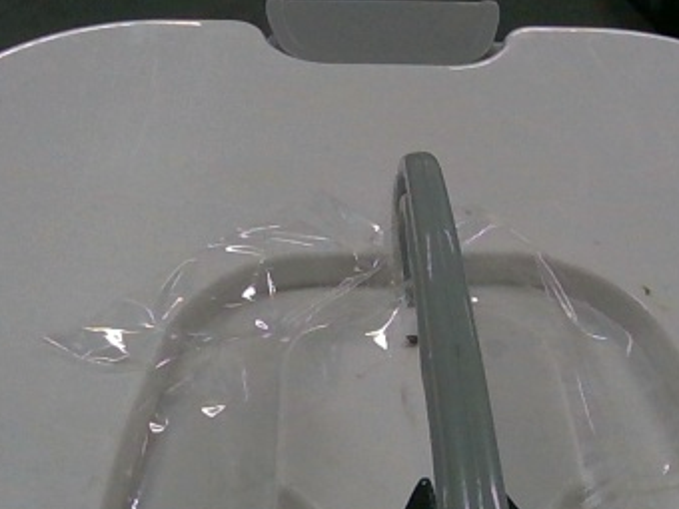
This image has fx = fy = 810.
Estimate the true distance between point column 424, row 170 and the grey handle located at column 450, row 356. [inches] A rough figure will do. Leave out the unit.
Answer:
1
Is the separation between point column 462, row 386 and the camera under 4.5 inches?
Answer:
yep
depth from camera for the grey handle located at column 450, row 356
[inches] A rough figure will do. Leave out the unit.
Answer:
3
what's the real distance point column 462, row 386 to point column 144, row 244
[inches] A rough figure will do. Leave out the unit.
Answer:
4
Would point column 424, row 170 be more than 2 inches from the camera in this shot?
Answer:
yep
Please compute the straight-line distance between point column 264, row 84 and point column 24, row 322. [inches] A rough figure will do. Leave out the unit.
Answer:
3
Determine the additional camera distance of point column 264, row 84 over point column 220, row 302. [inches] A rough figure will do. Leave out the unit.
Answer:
2
